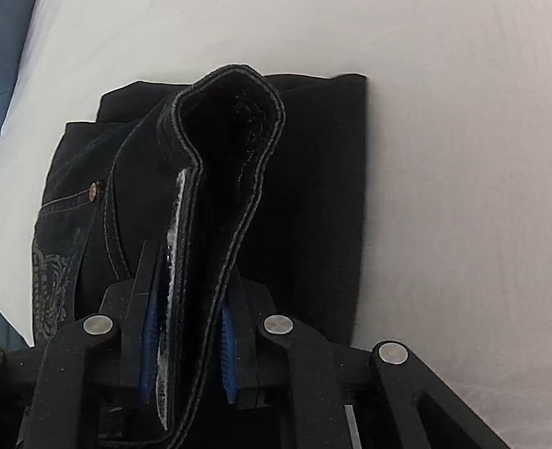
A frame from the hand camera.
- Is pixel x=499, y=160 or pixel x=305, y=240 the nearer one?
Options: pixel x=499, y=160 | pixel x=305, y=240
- pixel x=499, y=160
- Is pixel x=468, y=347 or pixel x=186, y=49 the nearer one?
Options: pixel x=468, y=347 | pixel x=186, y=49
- pixel x=468, y=347
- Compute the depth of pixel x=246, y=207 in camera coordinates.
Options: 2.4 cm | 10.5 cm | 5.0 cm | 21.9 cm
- 10.5 cm
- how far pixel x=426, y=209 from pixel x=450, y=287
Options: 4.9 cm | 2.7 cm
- 2.7 cm
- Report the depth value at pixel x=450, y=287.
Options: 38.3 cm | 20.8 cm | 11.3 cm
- 11.3 cm
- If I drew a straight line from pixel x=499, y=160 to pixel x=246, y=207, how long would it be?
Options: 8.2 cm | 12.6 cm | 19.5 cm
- 8.2 cm
